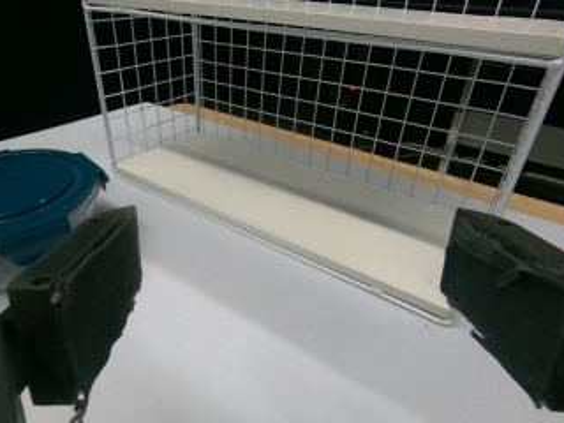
[request] Work out how far the point at (175, 371) is from the camera's viewpoint.
[reply] That's 24.2 centimetres.
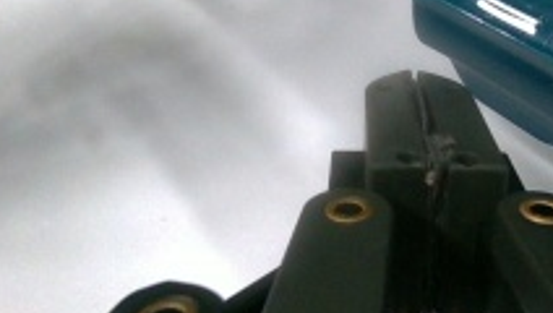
[request] Work out how far the point at (215, 126) is from the camera's viewpoint.
[reply] That's 23.8 centimetres.
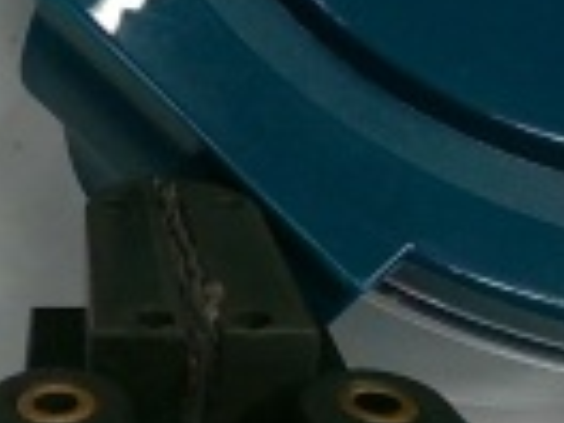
[request] Work out how far the point at (506, 190) is from the camera's viewpoint.
[reply] That's 9.9 centimetres.
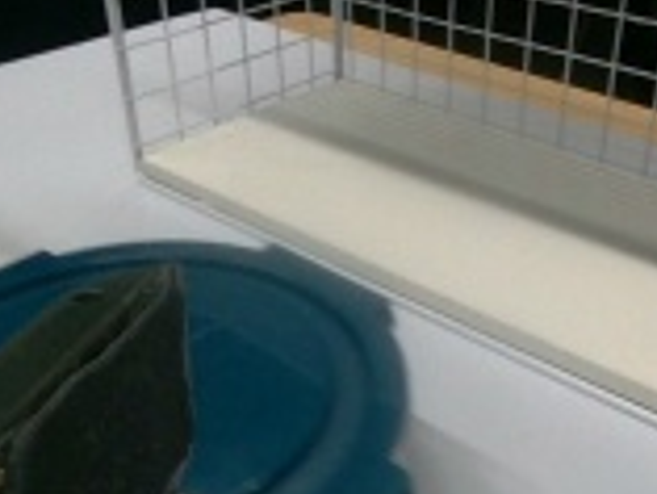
[request] Work out how far the point at (454, 316) is from the camera's viewpoint.
[reply] That's 36.8 centimetres.
